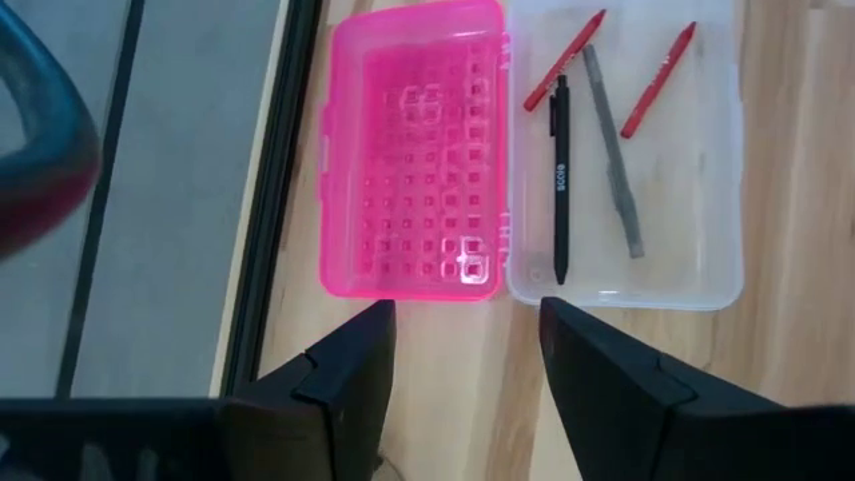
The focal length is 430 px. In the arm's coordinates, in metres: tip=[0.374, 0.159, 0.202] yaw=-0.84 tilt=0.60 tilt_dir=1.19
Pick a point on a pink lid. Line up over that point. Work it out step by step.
Pink lid: at (410, 185)
Where the gripper would land: (531, 323)
Gap right in the picture ~ -0.084 m
Gap up in the picture ~ 0.105 m
Picture right, in the arm's axes = (cos(yaw), sin(yaw)) = (cos(-0.84), sin(-0.84)) = (0.667, -0.745)
Picture up, in the arm's axes = (-sin(yaw), cos(yaw)) = (0.745, 0.667)
Move = gap right * picture right + gap up * picture up = -0.084 * (0.667, -0.745) + 0.105 * (0.745, 0.667) = (0.022, 0.133) m
Target = tip + move = (0.374, 0.159) + (0.022, 0.133) = (0.396, 0.292) m
Distance to move = sqrt(0.022**2 + 0.133**2) = 0.135 m
Lined up to begin with (within 0.02 m)? 0.135 >= 0.02, so no
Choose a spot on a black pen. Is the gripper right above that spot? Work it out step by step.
Black pen: at (559, 100)
Where the gripper would land: (531, 323)
Gap right in the picture ~ 0.028 m
Gap up in the picture ~ 0.154 m
Picture right, in the arm's axes = (cos(yaw), sin(yaw)) = (cos(-0.84), sin(-0.84)) = (0.667, -0.745)
Picture up, in the arm's axes = (-sin(yaw), cos(yaw)) = (0.745, 0.667)
Move = gap right * picture right + gap up * picture up = 0.028 * (0.667, -0.745) + 0.154 * (0.745, 0.667) = (0.133, 0.082) m
Target = tip + move = (0.374, 0.159) + (0.133, 0.082) = (0.507, 0.241) m
Distance to move = sqrt(0.133**2 + 0.082**2) = 0.156 m
Lined up (within 0.02 m)? 0.156 >= 0.02, so no
